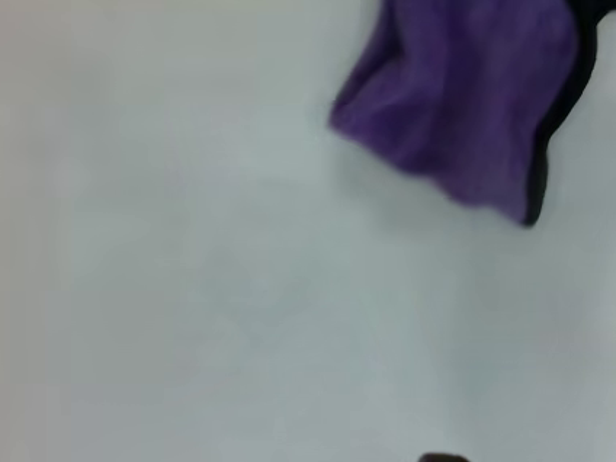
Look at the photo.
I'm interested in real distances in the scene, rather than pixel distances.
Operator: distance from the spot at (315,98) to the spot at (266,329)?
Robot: 11.6 cm
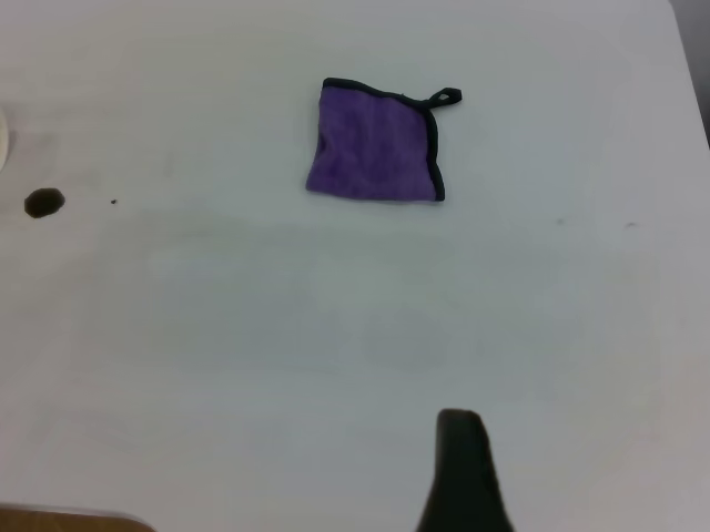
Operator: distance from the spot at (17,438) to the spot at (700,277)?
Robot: 52.4 cm
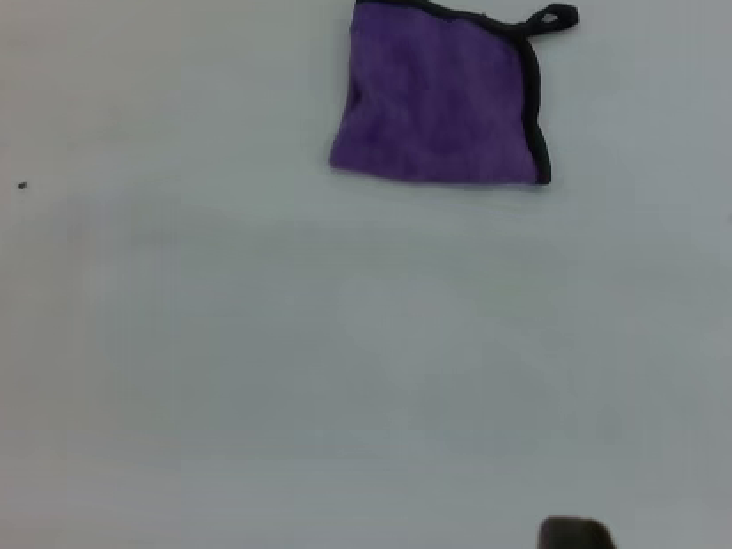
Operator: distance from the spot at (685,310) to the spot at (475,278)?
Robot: 10.5 cm
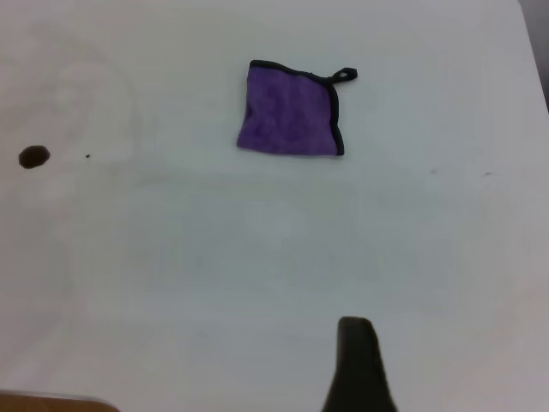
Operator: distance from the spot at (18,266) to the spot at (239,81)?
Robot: 31.2 cm
